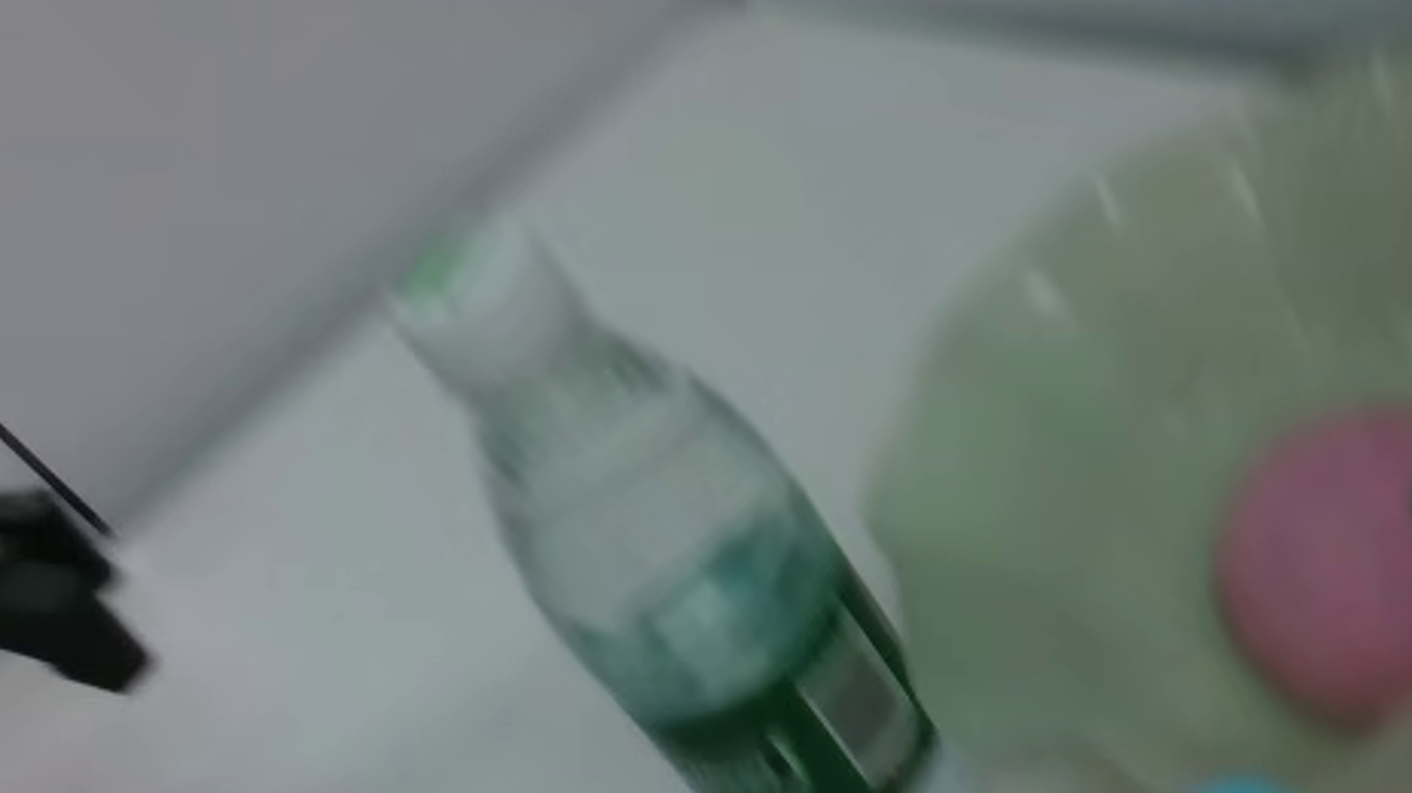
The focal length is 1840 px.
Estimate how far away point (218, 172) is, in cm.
74.9
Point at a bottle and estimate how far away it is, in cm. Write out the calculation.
Pixel: (672, 553)
Endpoints: (577, 654), (794, 485)
Apparent span = √((794 - 577)² + (654 - 485)²) = 275 px
Actual span ≈ 5.6 cm
Distance = focal length · actual span / apparent span = 1840 · 5.6 / 275 = 37.5 cm
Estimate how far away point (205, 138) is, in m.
0.742
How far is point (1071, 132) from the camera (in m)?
0.618
